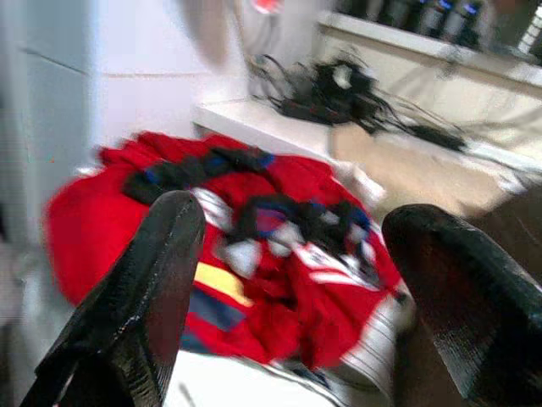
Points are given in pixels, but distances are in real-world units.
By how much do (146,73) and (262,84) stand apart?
365 mm

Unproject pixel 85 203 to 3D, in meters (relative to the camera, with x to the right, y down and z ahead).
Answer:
(-0.176, 0.004, 0.323)

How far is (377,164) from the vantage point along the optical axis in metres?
0.590

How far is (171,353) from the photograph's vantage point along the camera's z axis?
0.075 m

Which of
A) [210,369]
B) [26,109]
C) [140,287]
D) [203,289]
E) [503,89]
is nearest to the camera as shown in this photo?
[140,287]

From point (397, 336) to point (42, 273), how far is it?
1.352 ft

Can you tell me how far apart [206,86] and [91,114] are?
0.248 m

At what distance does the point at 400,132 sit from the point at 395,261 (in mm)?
888

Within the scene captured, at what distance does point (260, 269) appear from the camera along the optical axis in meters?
0.343

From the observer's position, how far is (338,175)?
1.708 feet

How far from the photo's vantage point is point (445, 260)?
0.248ft

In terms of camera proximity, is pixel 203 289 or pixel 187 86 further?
pixel 187 86

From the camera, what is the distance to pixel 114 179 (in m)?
0.360

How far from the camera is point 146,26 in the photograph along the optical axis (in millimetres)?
460

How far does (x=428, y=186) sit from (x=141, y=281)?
1.876 feet

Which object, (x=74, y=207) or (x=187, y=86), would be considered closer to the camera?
(x=74, y=207)

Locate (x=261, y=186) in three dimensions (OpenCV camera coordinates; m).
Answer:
(-0.012, -0.015, 0.420)

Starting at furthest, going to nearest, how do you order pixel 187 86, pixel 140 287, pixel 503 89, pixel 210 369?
pixel 503 89 > pixel 187 86 > pixel 210 369 > pixel 140 287

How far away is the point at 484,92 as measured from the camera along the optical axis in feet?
2.880

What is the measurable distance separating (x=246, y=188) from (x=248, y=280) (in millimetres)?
124

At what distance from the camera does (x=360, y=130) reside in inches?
30.82

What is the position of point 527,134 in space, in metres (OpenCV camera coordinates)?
(0.652, -0.165, 0.867)
